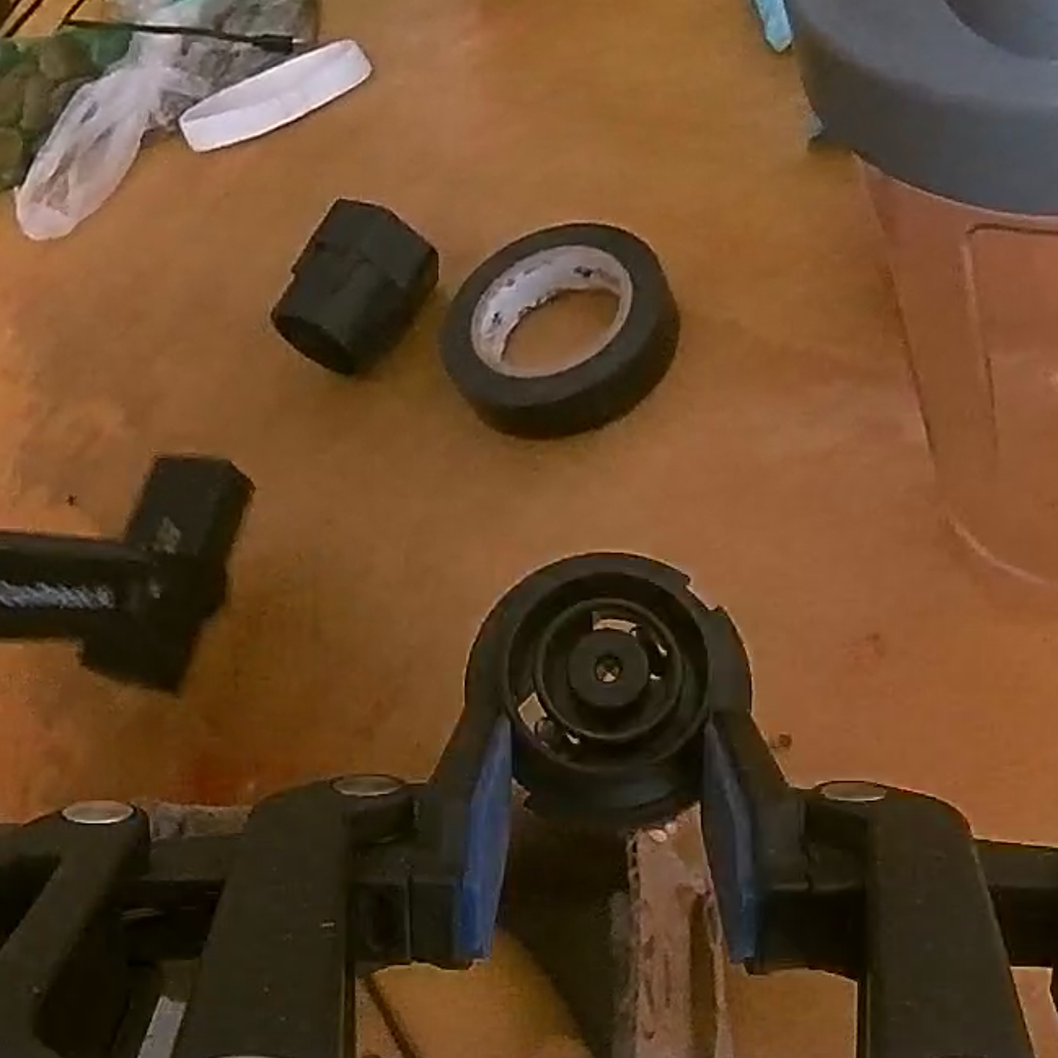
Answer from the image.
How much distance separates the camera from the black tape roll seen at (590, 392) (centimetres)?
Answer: approximately 35.5 centimetres
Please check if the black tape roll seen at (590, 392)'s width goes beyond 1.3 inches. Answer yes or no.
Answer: yes
